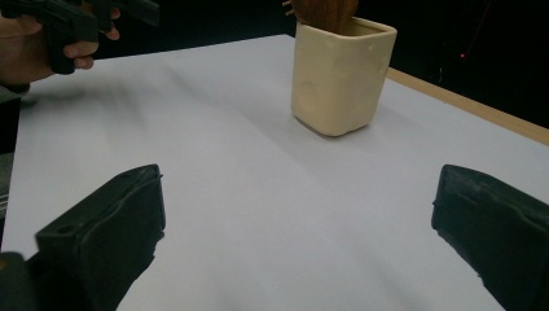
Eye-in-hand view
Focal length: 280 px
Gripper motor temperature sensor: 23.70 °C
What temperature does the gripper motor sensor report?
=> The gripper motor sensor reports a temperature of 23.70 °C.
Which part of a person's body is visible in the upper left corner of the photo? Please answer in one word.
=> Hand
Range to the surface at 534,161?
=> The surface at 534,161 is at a depth of 0.296 meters.
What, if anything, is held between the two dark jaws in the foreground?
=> Nothing at all.
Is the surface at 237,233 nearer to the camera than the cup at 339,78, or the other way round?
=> Between the cup at 339,78 and the surface at 237,233, the one that comes first in depth is the surface at 237,233.
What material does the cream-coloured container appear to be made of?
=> It appears to be made of glazed ceramic.
